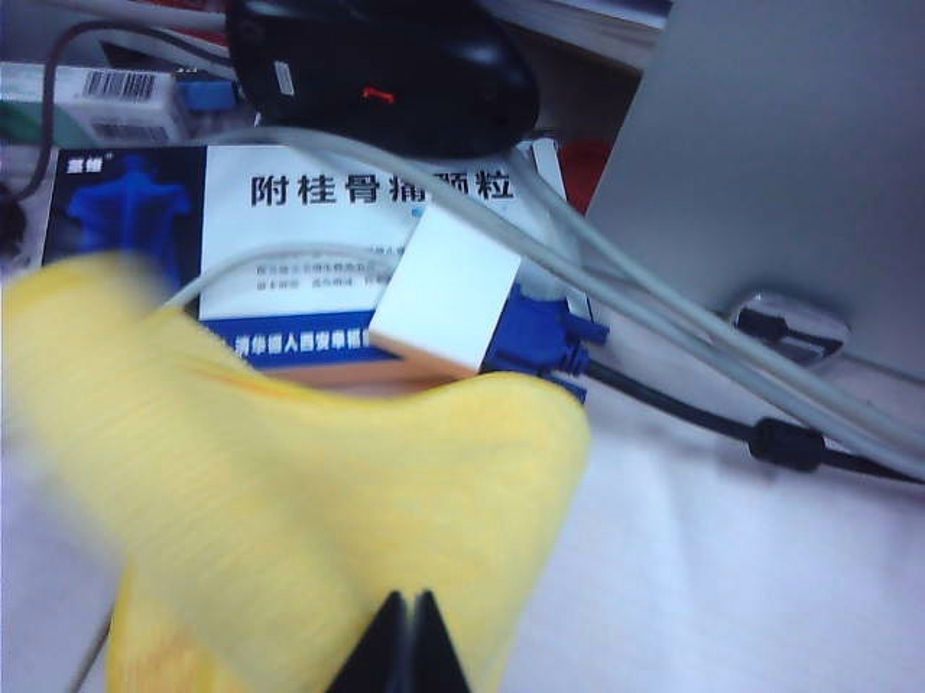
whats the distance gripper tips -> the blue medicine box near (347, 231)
17.1cm.
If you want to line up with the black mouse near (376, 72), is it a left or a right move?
Left.
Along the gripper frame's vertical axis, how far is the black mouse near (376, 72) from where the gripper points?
Up 4.2cm.
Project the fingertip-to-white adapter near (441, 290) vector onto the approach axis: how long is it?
13.6cm.
